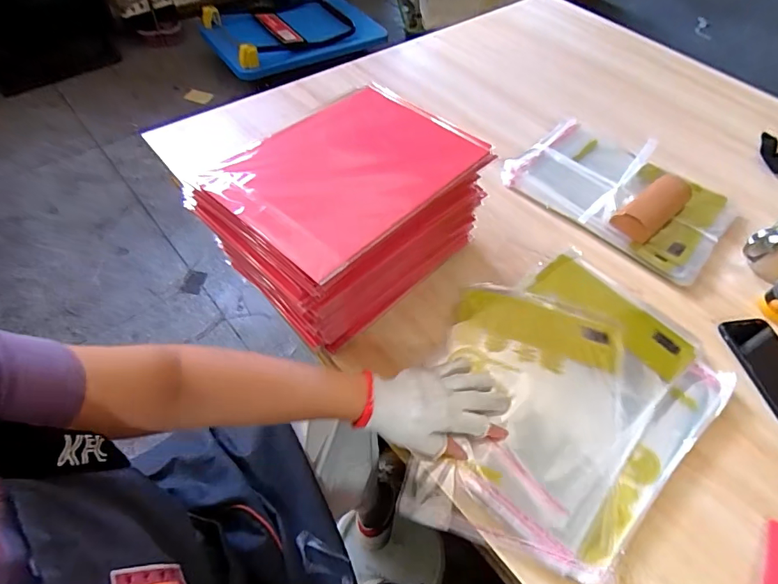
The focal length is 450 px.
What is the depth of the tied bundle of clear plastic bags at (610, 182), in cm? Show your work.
Opposite edges: (504, 159), (700, 271)
True size ≈ 38.7 cm
Size in pixels = √((700 - 504)² + (271 - 159)²) = 226 px
Distance = focal length × true size / size in pixels = 450 × 38.7 / 226 = 77.1 cm
